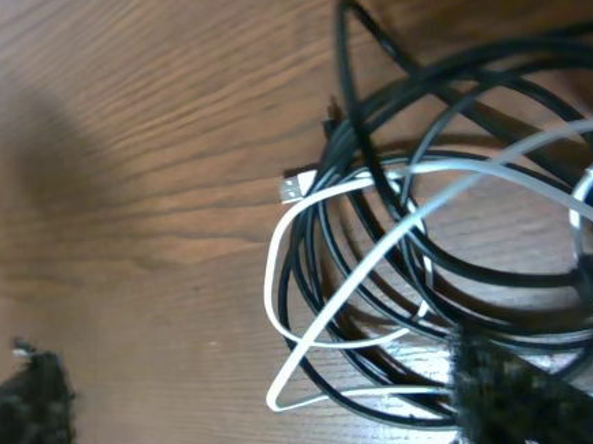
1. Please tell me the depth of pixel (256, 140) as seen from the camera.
I'd say 24 cm.
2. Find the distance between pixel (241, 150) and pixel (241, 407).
~16 cm
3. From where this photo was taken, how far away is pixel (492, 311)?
Looks like 20 cm.
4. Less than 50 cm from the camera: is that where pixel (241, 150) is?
yes
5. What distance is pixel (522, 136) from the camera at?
Roughly 18 cm.
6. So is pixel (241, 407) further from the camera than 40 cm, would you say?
no
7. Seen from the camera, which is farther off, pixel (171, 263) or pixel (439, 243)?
My answer is pixel (171, 263).
